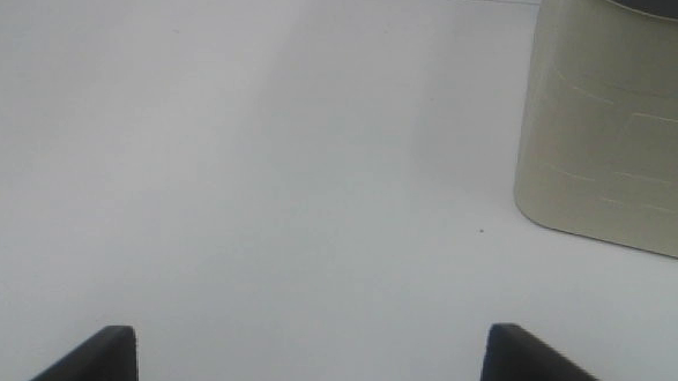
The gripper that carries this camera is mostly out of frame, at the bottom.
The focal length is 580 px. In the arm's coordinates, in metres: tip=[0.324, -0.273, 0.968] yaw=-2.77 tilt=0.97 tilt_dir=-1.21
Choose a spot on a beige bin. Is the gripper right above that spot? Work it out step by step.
Beige bin: pixel (609, 111)
Spot straight below the gripper: below the image
Gap right in the image ≈ 0.198 m
Gap up in the image ≈ 0.218 m
Image right, in the arm's axes = (cos(yaw), sin(yaw)) = (cos(-2.77), sin(-2.77)) = (-0.932, -0.363)
Image up, in the arm's axes = (-sin(yaw), cos(yaw)) = (0.363, -0.932)
Move = gap right * image right + gap up * image up = 0.198 * (-0.932, -0.363) + 0.218 * (0.363, -0.932) = (-0.105, -0.275) m
New position = tip + move = (0.324, -0.273) + (-0.105, -0.275) = (0.219, -0.548) m
Length of the move = sqrt((-0.105)^2 + (-0.275)^2) = 0.294 m
Lined up (within 0.02 m)? 0.294 >= 0.02, so no
